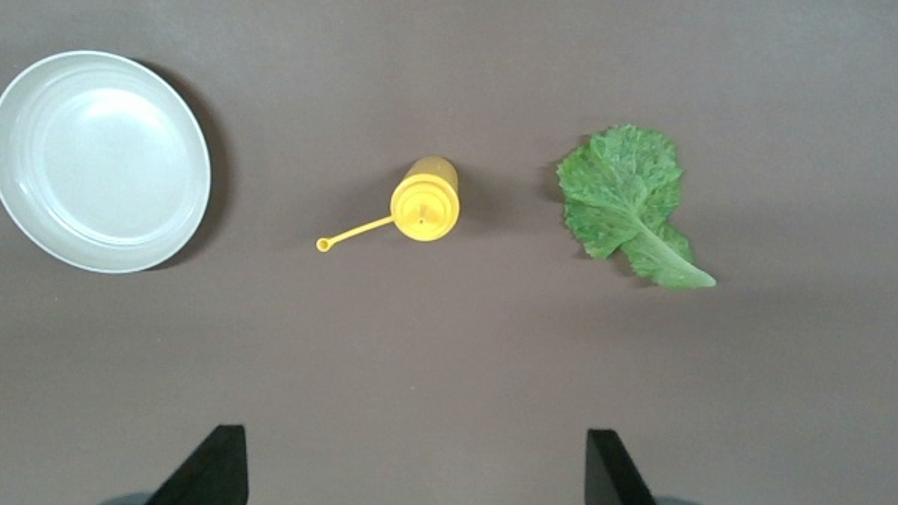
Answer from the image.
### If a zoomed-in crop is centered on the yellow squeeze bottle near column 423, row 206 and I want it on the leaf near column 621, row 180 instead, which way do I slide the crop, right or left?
Right

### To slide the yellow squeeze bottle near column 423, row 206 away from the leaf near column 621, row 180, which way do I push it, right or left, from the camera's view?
Left

